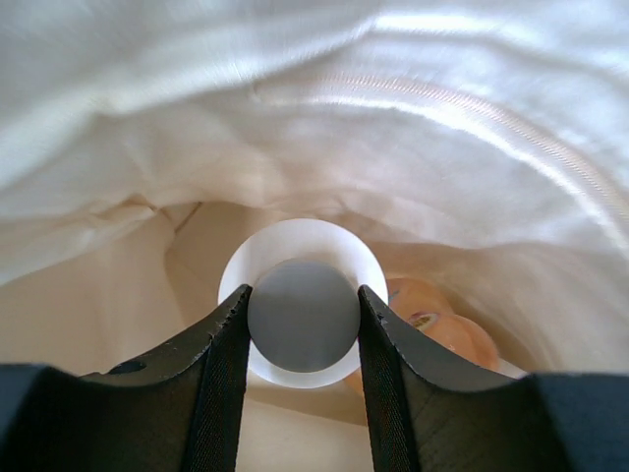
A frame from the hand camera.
**nearer the camera? the spot at (187,350) or the cream round jar at (303,319)**
The spot at (187,350).

**nearer the camera? the spot at (375,285) or the spot at (402,401)**
The spot at (402,401).

**nearer the camera? the spot at (390,157) or the spot at (34,452)**
The spot at (34,452).

